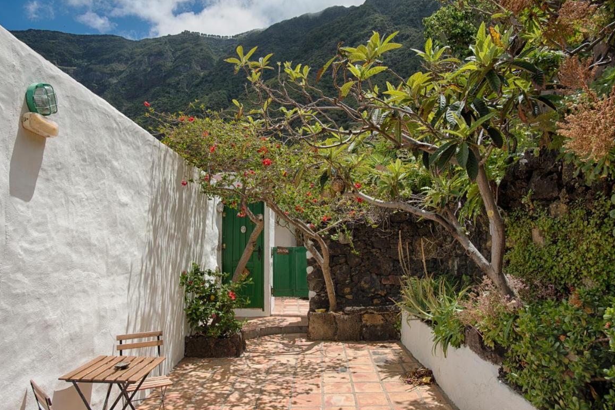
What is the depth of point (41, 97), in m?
2.688
